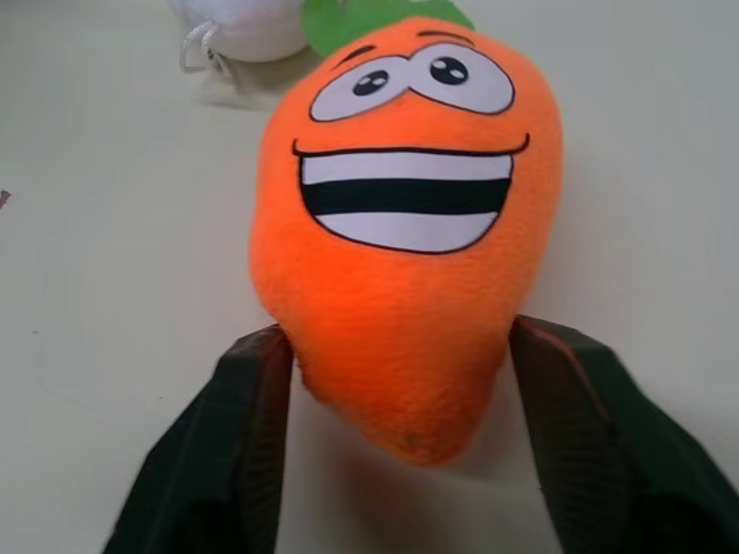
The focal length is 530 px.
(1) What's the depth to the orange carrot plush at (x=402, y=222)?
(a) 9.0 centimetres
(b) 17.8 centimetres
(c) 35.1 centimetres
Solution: a
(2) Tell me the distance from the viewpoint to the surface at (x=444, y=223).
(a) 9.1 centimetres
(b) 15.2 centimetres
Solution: a
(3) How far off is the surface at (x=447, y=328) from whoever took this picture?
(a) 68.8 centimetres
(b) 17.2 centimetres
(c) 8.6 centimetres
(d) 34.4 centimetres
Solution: c
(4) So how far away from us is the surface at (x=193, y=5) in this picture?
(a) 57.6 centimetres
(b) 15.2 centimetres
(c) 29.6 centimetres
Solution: b
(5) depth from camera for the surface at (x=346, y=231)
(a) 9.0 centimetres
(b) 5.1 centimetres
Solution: a
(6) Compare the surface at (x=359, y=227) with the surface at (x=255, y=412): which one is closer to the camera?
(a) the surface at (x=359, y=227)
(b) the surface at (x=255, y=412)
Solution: b
